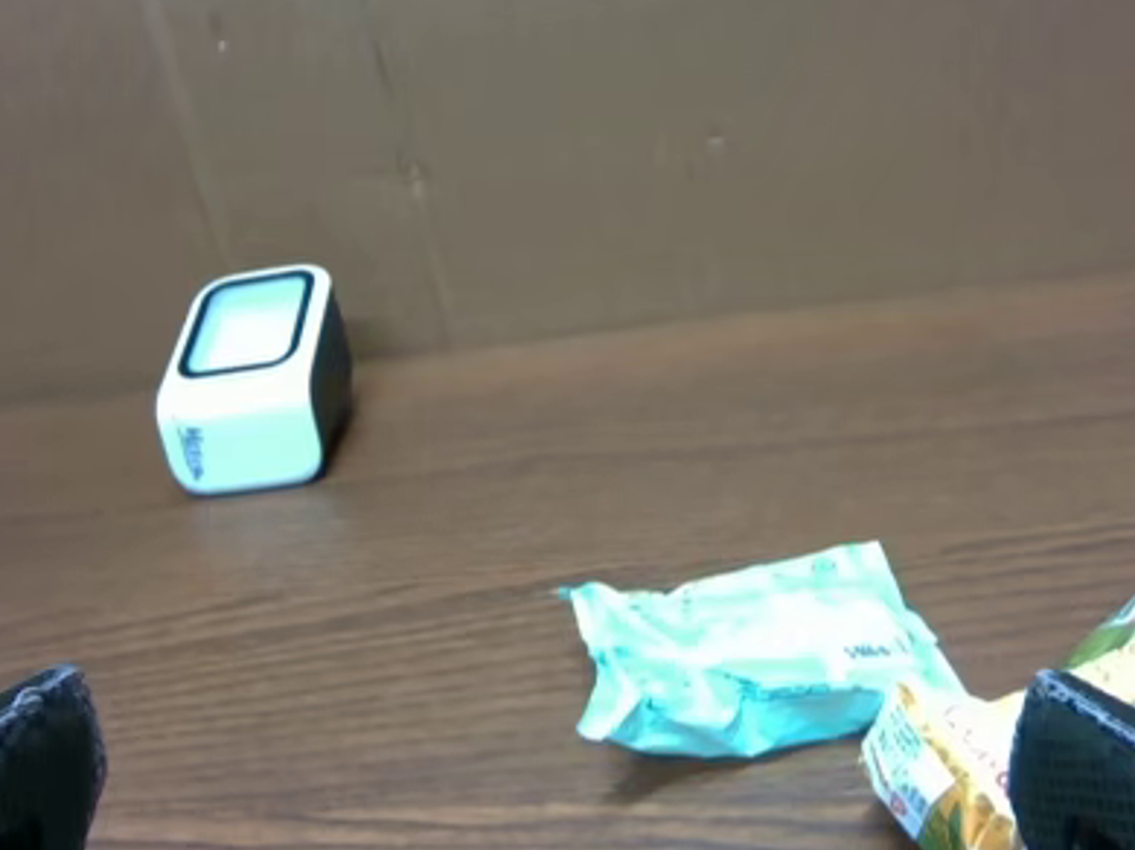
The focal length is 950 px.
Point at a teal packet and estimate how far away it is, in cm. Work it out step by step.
Position in the image: (749, 659)
Edges: (596, 680), (927, 631)
Apparent size = √((927 - 596)² + (680 - 631)²) = 335 px
Physical size ≈ 11.4 cm
Distance from the camera = focal length · physical size / apparent size = 950 · 11.4 / 335 = 32.3 cm
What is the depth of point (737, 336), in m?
0.605
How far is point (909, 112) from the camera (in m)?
0.570
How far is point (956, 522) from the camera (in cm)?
39.8
